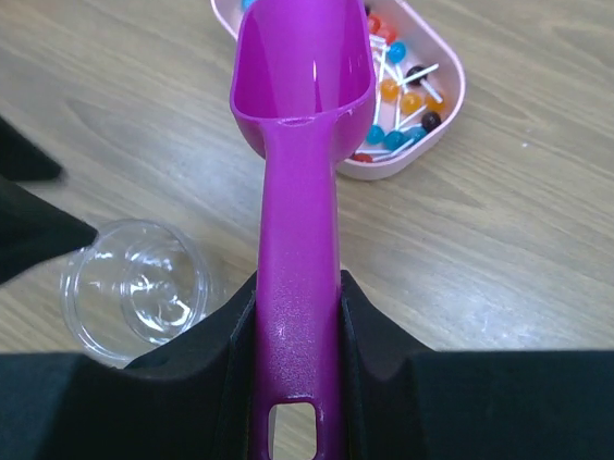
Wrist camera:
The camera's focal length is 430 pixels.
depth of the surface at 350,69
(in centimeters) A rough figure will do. Approx. 19 centimeters.
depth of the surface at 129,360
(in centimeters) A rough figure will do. Approx. 30 centimeters.
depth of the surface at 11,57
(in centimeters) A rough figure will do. Approx. 35 centimeters.
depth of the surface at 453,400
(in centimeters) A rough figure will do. Approx. 3 centimeters.
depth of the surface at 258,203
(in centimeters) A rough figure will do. Approx. 31 centimeters.
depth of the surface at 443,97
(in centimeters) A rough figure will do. Approx. 29 centimeters.
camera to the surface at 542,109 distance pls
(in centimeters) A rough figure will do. Approx. 29 centimeters.
